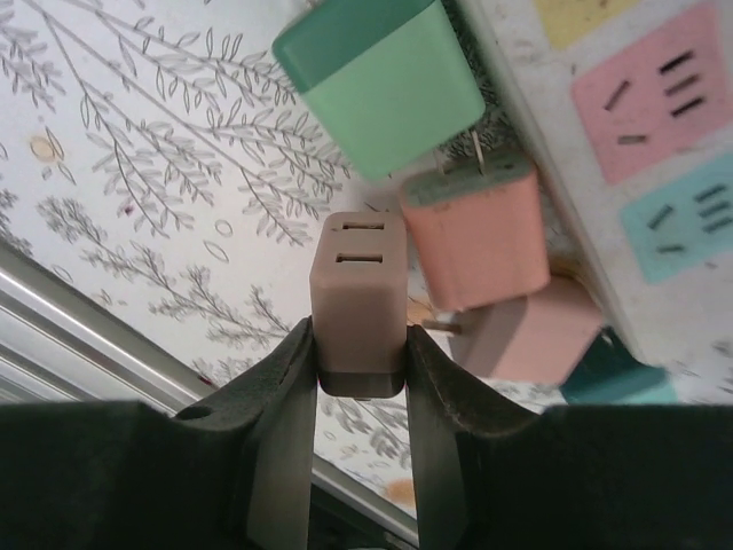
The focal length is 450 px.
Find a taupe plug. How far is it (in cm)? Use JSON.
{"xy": [359, 287], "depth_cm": 11.9}
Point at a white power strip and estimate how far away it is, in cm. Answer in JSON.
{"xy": [641, 149], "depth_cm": 12.0}
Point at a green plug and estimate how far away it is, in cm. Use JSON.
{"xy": [384, 83], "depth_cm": 11.3}
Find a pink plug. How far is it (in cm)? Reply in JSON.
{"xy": [474, 241], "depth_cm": 13.9}
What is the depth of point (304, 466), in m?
0.09
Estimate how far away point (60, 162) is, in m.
0.15
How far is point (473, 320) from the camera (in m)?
0.17
